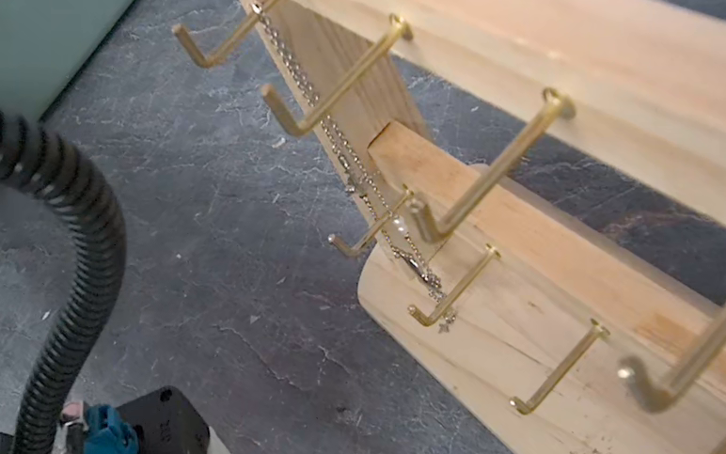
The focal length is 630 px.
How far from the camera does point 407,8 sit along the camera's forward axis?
0.136 meters

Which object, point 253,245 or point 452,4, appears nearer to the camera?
point 452,4

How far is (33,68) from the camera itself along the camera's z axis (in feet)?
1.644

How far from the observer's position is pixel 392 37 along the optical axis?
0.141 metres

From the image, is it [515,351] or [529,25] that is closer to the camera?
[529,25]

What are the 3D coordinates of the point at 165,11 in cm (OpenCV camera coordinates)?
(-16.8, -16.7, 53.4)

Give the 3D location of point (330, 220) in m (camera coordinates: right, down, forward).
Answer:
(-0.020, -0.003, 0.353)

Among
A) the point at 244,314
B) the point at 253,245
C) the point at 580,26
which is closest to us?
the point at 580,26

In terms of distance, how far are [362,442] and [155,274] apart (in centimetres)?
17.7

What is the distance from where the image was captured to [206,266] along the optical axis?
371 millimetres

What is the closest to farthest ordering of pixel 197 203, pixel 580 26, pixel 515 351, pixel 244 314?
pixel 580 26 < pixel 515 351 < pixel 244 314 < pixel 197 203

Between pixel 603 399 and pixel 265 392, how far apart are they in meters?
0.157

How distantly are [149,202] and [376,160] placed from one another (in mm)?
244

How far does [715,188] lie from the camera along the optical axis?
103mm

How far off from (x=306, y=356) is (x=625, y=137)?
0.228m

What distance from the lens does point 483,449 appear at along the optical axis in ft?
0.857

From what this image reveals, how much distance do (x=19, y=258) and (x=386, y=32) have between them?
408 millimetres

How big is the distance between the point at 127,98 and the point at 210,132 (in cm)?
10.8

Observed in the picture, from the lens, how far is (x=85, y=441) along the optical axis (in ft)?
0.584

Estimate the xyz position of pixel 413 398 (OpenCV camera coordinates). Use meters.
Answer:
(0.022, 0.073, 0.284)

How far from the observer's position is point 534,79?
119 mm

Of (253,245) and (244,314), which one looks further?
(253,245)

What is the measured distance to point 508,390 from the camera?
26.3 centimetres
